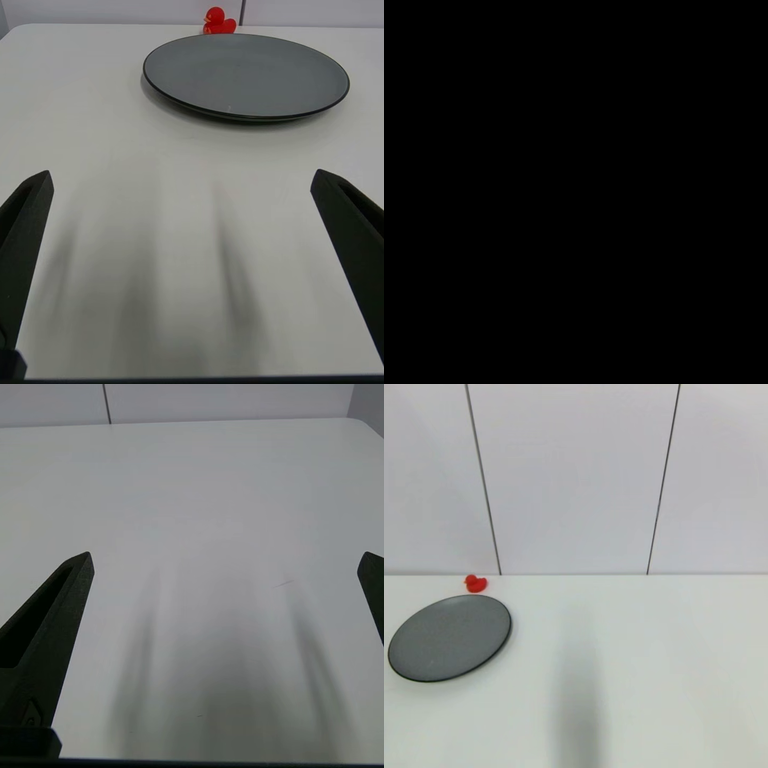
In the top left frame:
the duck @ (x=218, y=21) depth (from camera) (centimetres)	50.9
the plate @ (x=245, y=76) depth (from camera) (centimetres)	42.4
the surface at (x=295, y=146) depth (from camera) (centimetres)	32.9
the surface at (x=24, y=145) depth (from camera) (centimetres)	30.4
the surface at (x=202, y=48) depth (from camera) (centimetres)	46.2
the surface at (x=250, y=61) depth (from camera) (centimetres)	45.3
